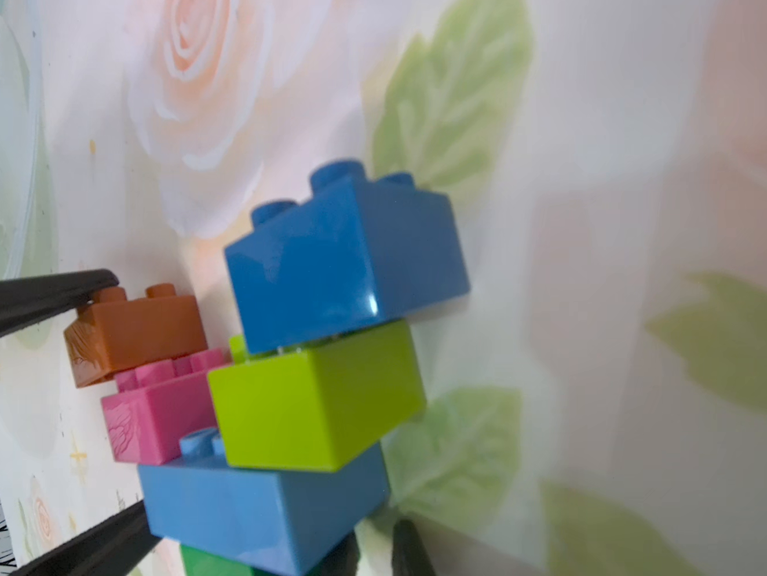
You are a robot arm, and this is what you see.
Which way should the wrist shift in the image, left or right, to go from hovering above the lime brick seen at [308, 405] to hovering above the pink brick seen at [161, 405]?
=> left
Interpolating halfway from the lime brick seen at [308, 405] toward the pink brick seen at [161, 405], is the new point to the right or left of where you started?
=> left
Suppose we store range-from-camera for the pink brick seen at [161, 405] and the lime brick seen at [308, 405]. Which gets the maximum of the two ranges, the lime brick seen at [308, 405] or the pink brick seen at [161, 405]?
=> the pink brick
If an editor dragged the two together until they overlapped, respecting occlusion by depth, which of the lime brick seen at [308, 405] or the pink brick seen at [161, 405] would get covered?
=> the pink brick
